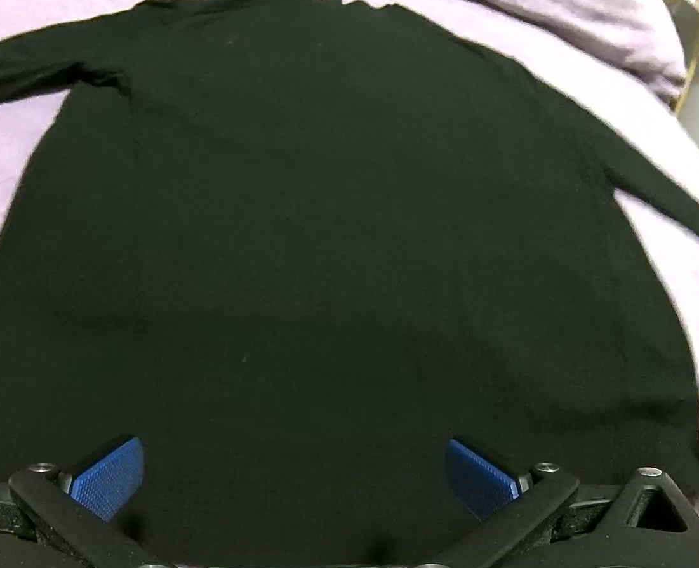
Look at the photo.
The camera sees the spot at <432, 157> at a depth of 0.331 meters.
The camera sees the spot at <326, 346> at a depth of 0.230 meters.
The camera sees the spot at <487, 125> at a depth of 0.380 meters.
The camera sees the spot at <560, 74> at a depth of 0.540 meters.
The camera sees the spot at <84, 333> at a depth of 0.201 meters.
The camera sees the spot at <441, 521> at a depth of 0.200 meters.
